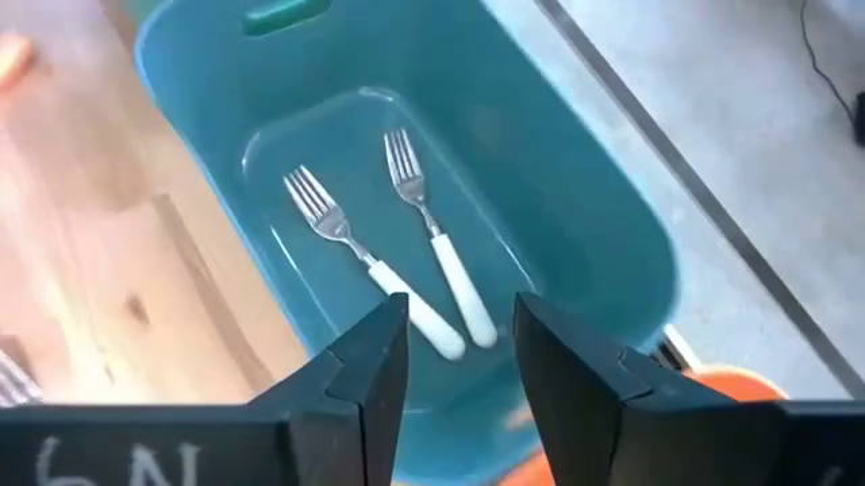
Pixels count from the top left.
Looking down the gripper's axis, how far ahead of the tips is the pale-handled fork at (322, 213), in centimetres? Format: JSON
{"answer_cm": 20.7}
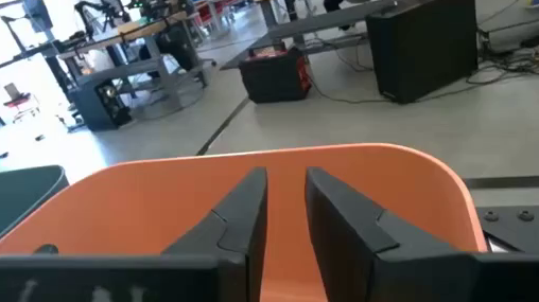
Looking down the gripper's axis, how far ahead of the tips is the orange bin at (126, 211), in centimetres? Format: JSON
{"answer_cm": 15.3}
